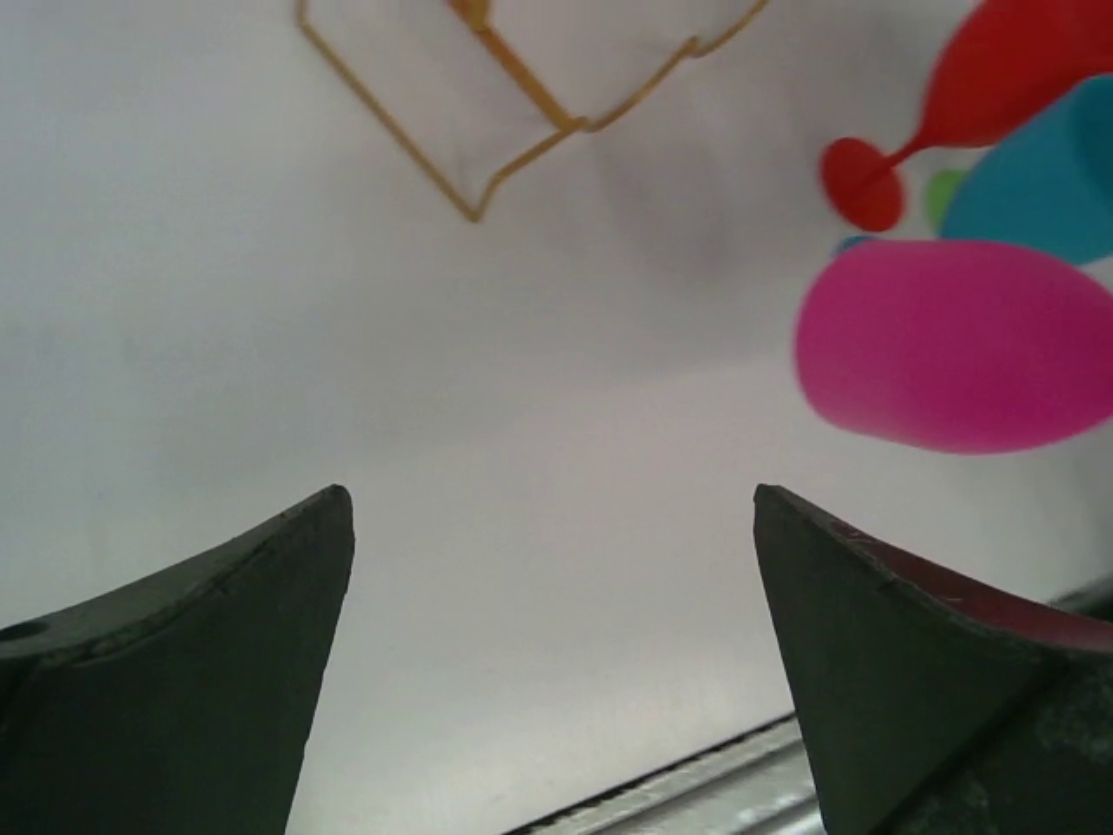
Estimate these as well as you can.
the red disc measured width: 5 centimetres.
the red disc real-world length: 7 centimetres.
